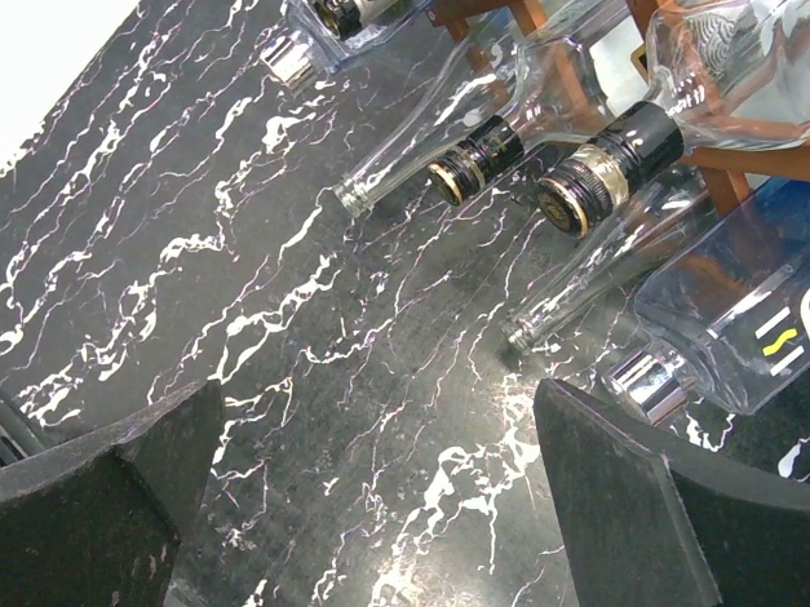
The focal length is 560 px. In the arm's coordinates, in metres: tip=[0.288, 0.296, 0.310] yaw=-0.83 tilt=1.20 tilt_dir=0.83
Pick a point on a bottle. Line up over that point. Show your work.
Bottle: at (761, 65)
Where the gripper would land: (468, 459)
Gap right in the image ≈ 0.137 m
Gap up in the image ≈ 0.124 m
Image right, in the arm's axes = (cos(yaw), sin(yaw)) = (cos(-0.83), sin(-0.83)) = (0.675, -0.738)
Image up, in the arm's axes = (-sin(yaw), cos(yaw)) = (0.738, 0.675)
Move = gap right × image right + gap up × image up = 0.137 × (0.675, -0.738) + 0.124 × (0.738, 0.675) = (0.184, -0.017) m
Goal = tip + move = (0.288, 0.296) + (0.184, -0.017) = (0.472, 0.279) m
Length of the move = √(0.184² + (-0.017)²) = 0.185 m
Lined up before the move (within 0.02 m)? 0.185 ≥ 0.02, so no
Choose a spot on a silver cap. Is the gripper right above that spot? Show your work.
Silver cap: at (643, 386)
Where the gripper would land: (468, 459)
Gap right in the image ≈ 0.095 m
Gap up in the image ≈ 0.020 m
Image right, in the arm's axes = (cos(yaw), sin(yaw)) = (cos(-0.83), sin(-0.83)) = (0.675, -0.738)
Image up, in the arm's axes = (-sin(yaw), cos(yaw)) = (0.738, 0.675)
Move = gap right × image right + gap up × image up = 0.095 × (0.675, -0.738) + 0.020 × (0.738, 0.675) = (0.079, -0.057) m
Goal = tip + move = (0.288, 0.296) + (0.079, -0.057) = (0.367, 0.239) m
Length of the move = √(0.079² + (-0.057)²) = 0.097 m
Lined up (within 0.02 m)? 0.097 ≥ 0.02, so no
